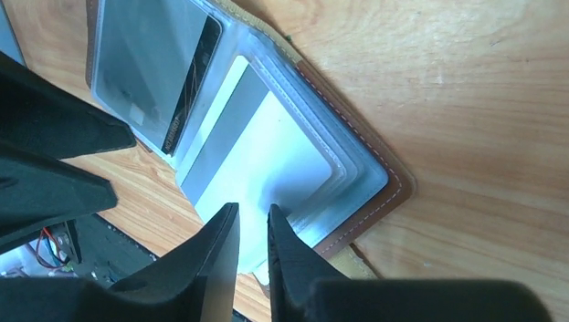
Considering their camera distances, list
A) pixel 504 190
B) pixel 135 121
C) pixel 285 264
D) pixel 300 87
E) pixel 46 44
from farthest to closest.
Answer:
1. pixel 46 44
2. pixel 135 121
3. pixel 300 87
4. pixel 504 190
5. pixel 285 264

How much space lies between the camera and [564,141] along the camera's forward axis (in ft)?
0.313

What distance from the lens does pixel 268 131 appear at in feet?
0.463

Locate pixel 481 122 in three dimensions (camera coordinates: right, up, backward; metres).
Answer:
(0.052, 0.010, -0.106)

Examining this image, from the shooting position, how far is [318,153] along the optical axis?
129 mm

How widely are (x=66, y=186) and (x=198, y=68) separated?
0.069 metres

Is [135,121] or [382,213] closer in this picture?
[382,213]

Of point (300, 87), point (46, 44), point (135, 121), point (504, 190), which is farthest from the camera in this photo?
point (46, 44)

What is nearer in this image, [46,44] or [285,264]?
[285,264]

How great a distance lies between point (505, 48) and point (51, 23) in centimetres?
28.6

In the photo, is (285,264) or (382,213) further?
(382,213)

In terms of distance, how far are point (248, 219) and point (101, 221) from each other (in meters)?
0.227

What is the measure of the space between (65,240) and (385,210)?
15.40 inches

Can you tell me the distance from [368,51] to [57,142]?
0.488ft

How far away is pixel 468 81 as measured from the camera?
0.105m

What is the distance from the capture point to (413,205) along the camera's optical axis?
128mm

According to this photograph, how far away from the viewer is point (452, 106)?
110mm

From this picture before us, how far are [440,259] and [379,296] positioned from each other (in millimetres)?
107

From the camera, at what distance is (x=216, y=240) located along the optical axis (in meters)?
0.103

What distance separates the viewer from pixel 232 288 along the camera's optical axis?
0.390ft

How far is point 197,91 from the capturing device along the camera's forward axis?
0.523 ft

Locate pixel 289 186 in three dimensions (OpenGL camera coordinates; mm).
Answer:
(2, -9, -142)

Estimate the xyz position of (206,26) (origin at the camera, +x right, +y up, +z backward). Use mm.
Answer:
(-29, 49, -143)
